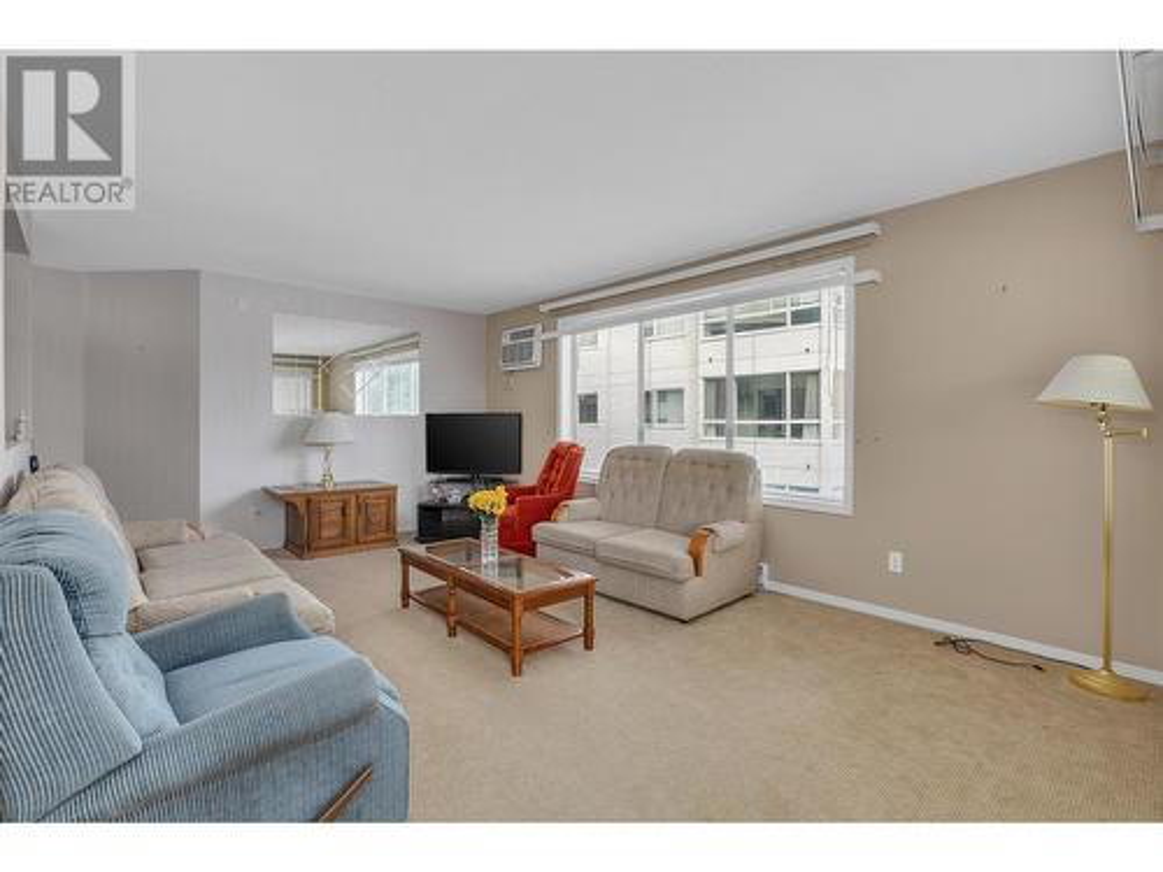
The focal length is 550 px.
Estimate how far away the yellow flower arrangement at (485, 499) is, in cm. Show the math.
Endpoints: (466, 502), (508, 501)
Actual size ≈ 24.1 cm
Size in pixels = √((508 - 466)² + (502 - 501)²) = 42 px
Depth = focal length × actual size / size in pixels = 550 × 24.1 / 42 = 315.6 cm
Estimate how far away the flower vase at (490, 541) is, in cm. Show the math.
Endpoints: (489, 515), (489, 566)
Actual size ≈ 29.7 cm
Size in pixels = 566 - 515 = 51 px
Depth = focal length × actual size / size in pixels = 550 × 29.7 / 51 = 320.3 cm
